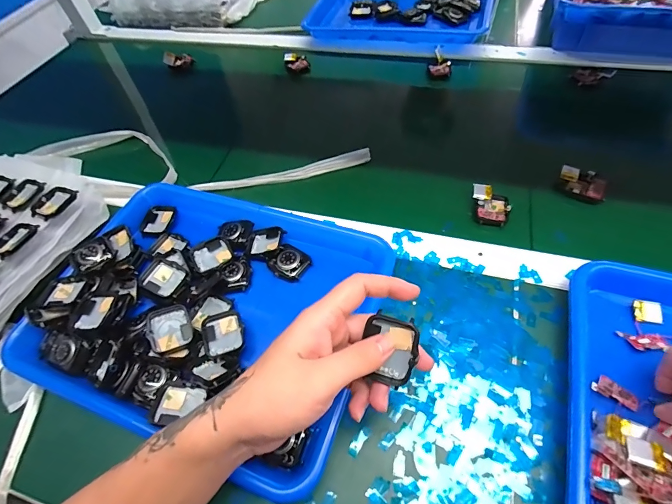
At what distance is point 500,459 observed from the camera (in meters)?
0.288

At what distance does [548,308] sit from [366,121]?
430 mm

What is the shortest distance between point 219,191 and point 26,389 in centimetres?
29.5

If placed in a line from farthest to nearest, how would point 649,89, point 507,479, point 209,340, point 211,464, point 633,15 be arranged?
point 649,89 → point 633,15 → point 209,340 → point 507,479 → point 211,464

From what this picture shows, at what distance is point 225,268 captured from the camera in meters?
0.392

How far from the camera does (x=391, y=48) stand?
63.7cm

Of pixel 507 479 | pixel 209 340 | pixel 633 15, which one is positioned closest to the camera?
pixel 507 479

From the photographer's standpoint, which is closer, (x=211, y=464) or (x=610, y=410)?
(x=211, y=464)

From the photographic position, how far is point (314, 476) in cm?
27.2

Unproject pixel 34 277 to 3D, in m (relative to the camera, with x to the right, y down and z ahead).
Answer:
(-0.330, 0.028, 0.398)

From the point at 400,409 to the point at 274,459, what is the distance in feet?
0.369

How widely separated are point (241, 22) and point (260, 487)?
823mm

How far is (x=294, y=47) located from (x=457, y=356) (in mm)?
616

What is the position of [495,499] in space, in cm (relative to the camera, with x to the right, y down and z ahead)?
(12.0, 18.7, 27.4)

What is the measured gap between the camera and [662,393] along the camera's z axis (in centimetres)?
28.9

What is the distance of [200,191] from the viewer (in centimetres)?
49.2

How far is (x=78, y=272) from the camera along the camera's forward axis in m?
0.386

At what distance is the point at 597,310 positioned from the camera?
1.102 ft

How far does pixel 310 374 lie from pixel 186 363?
174 millimetres

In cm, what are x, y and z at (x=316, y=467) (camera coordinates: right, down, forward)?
(-1.5, 16.3, 27.5)

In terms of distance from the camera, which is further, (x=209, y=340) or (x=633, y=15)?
(x=633, y=15)

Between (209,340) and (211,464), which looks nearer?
(211,464)

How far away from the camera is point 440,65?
23.35 inches
